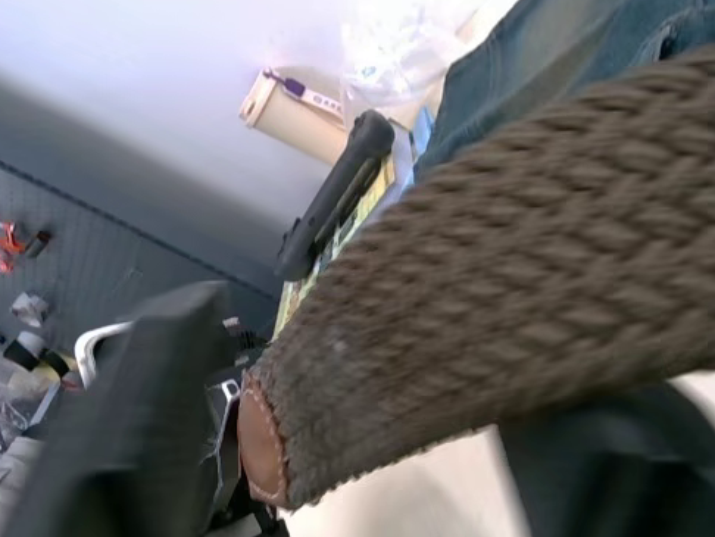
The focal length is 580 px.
what depth is the braided strap near x=523, y=278 at
63mm.
depth of pixel x=111, y=259
1106mm.
Can you tell how far pixel x=36, y=174 is from the camera?
977mm.
